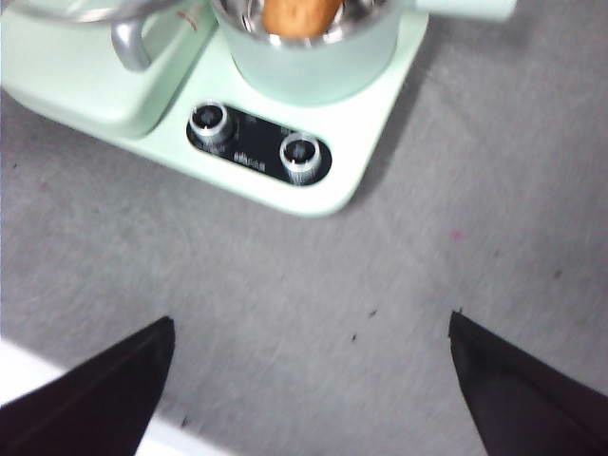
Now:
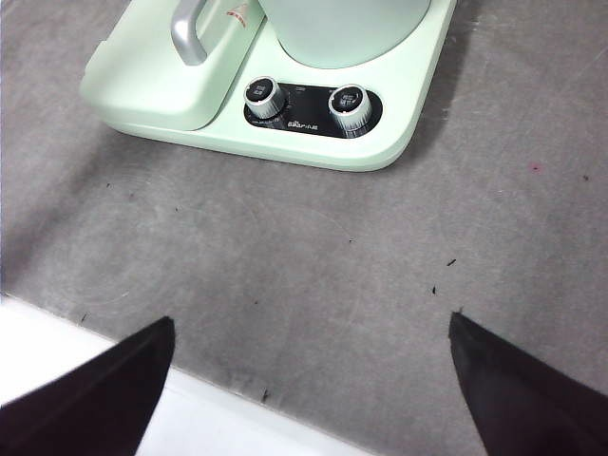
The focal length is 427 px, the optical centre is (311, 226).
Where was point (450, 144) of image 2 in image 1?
[387, 196]
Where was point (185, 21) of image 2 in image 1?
[129, 24]
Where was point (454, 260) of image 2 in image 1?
[375, 312]
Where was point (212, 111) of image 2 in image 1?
[150, 121]
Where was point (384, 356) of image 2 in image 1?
[301, 396]
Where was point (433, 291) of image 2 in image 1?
[353, 338]
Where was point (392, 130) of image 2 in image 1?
[339, 187]
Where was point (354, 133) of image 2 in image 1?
[302, 183]
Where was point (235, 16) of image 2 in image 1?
[186, 19]
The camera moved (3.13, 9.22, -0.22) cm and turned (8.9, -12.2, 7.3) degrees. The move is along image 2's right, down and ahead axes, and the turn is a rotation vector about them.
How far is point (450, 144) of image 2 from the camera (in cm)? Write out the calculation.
Match in image 1: (387, 196)
Lens distortion: small
With the camera's turn undone = (387, 196) rotated by (-8.9, 12.2, -7.3) degrees = (485, 247)
Shift in y = 247 - 144 = 103 px
Pixels from centre = 247 - 226 = 21 px
Depth = (focal length * move down - pixels from centre * move ahead) / shift = (427 * 9.22 - 21 * (-0.22)) / 103 = (3936.94 - (-4.62)) / 103 = 3941.56 / 103 = 38.3 cm
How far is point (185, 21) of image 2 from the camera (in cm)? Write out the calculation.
Match in image 1: (129, 24)
Lens distortion: small
With the camera's turn undone = (129, 24) rotated by (-8.9, 12.2, -7.3) degrees = (218, 126)
Shift in y = 126 - 21 = 105 px
Pixels from centre = 126 - 226 = -100 px
Depth = (focal length * move down - pixels from centre * move ahead) / shift = (427 * 9.22 - (-100) * (-0.22)) / 105 = (3936.94 - 22) / 105 = 3914.94 / 105 = 37.3 cm
